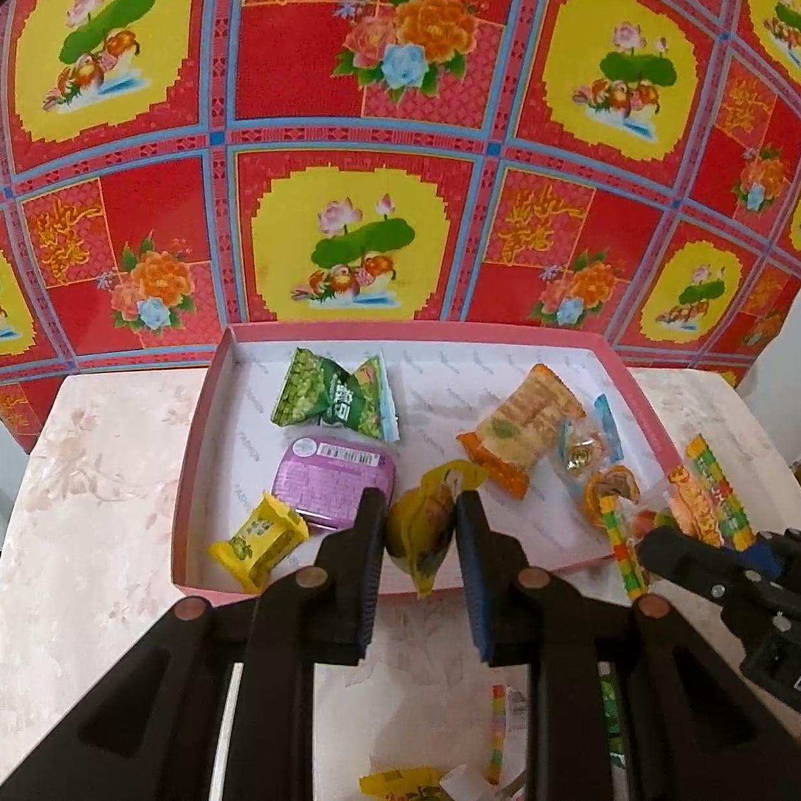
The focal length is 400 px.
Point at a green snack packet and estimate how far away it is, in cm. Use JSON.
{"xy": [335, 396], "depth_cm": 21.1}
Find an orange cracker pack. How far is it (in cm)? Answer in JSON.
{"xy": [521, 429], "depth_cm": 22.5}
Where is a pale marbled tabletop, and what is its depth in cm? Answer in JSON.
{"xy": [87, 514], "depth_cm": 16.1}
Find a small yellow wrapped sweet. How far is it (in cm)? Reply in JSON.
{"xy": [260, 540], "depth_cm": 16.0}
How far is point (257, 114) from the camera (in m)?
0.151
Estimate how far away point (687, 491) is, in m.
0.127
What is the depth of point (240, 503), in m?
0.190
